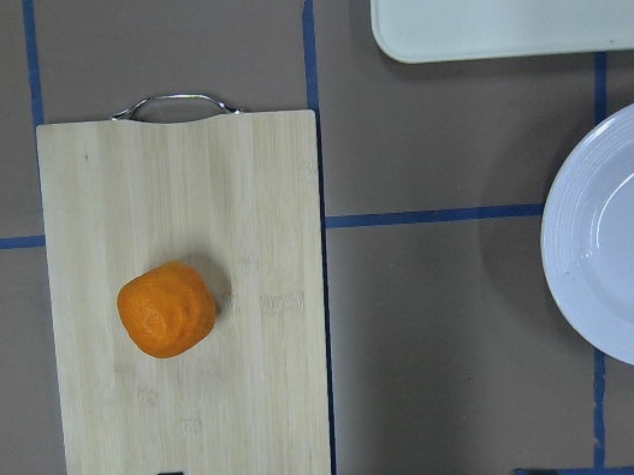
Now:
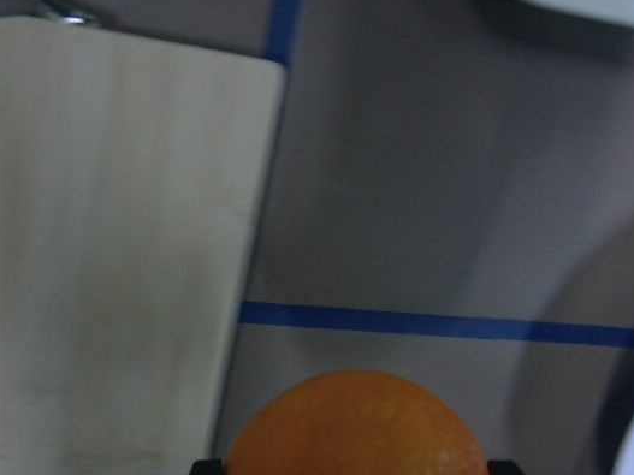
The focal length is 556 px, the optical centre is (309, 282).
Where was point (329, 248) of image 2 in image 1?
[408, 181]
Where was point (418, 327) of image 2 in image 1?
[466, 215]
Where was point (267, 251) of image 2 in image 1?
[380, 188]
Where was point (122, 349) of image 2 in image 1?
[322, 241]
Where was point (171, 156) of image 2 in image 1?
[331, 152]
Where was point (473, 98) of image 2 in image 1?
[460, 97]
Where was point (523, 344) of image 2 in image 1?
[532, 215]
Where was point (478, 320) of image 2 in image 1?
[499, 206]
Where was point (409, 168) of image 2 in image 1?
[438, 136]
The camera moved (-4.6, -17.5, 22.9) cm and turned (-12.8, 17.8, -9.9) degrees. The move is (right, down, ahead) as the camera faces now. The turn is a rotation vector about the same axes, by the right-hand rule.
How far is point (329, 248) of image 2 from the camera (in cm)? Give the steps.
Match in image 1: (408, 181)
Lens distortion: small
Without the rotation = (408, 181) rotated by (12.8, -17.8, 9.9) degrees = (263, 51)
Parallax in y = 51 - 248 = -197 px
Pixels from centre = 51 - 282 = -231 px
Depth = (focal length * move down - pixels from centre * move ahead) / parallax = (556 * (-17.5) - (-231) * 22.9) / (-197) = (-9730 - (-5289.9)) / (-197) = -4440.1 / (-197) = 22.5 cm
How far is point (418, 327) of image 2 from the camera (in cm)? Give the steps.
Match in image 1: (466, 215)
Lens distortion: small
Without the rotation = (466, 215) rotated by (12.8, -17.8, 9.9) degrees = (313, 102)
Parallax in y = 102 - 327 = -225 px
Pixels from centre = 102 - 282 = -180 px
Depth = (focal length * move down - pixels from centre * move ahead) / parallax = (556 * (-17.5) - (-180) * 22.9) / (-225) = (-9730 - (-4122)) / (-225) = -5608 / (-225) = 24.9 cm
